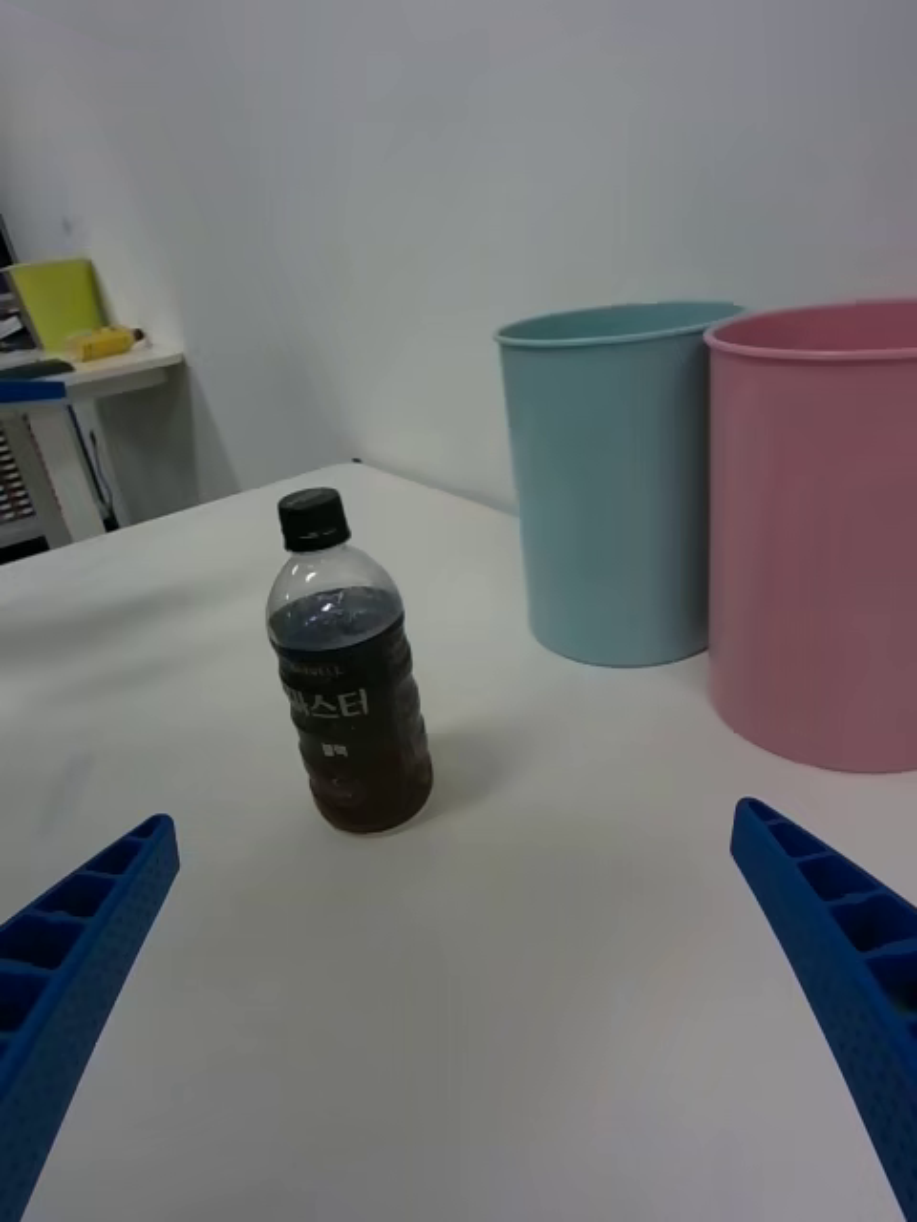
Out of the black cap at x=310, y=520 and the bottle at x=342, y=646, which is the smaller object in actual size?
black cap
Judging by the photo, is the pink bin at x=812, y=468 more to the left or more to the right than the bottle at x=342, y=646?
right
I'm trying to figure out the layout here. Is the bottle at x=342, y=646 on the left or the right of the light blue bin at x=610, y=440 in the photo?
left
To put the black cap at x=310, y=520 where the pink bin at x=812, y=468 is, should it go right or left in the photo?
right
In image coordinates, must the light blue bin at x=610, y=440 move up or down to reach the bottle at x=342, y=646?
down
